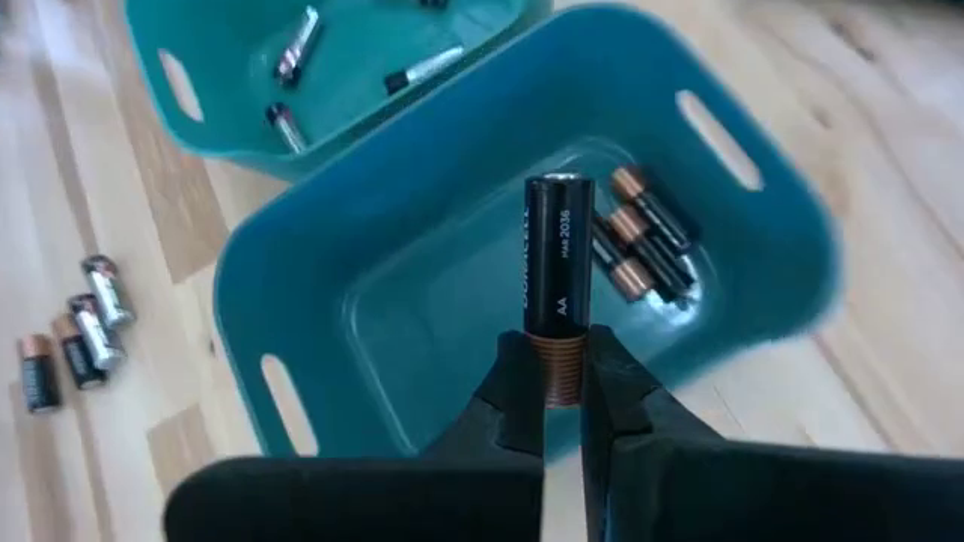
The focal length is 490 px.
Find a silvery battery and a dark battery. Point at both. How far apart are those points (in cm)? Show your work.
Silvery battery: at (98, 268), depth ≈ 30.0 cm
Dark battery: at (35, 351), depth ≈ 29.9 cm
Difference across the image ≈ 6.4 cm
Depth difference = 30.0 - 29.9 = 0.1 cm
Straight-line distance = √(difference across the image² + depth difference²) = √(6.4² + 0.1²) = 6.4 cm
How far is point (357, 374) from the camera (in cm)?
24.9
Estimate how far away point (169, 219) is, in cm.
31.2
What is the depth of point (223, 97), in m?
0.28
